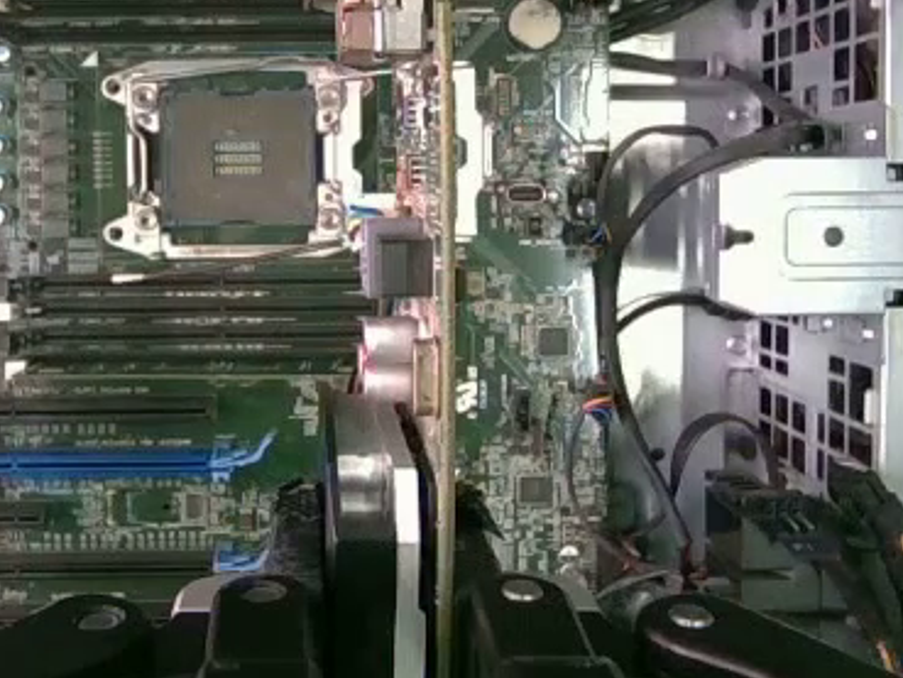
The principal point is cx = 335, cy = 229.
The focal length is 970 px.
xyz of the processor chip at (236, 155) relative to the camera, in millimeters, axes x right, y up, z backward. -37, 28, -363
